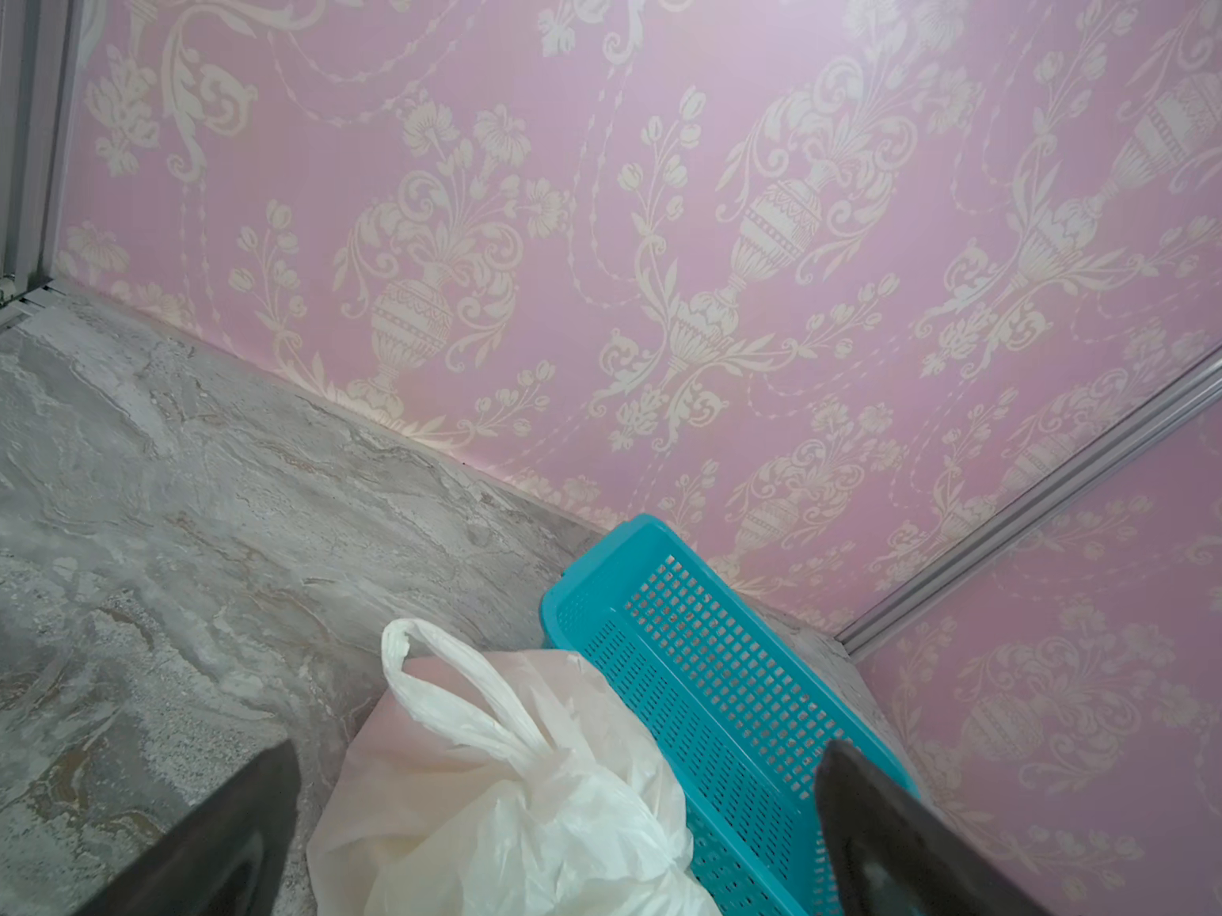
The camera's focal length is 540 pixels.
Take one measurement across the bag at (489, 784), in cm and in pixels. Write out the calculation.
Actual span: about 18.8 cm
Edges: (336, 784), (678, 784)
Apparent span = 678 - 336 = 342 px
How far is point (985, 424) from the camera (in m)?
0.719
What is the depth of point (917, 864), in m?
0.067
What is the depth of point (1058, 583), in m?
0.751
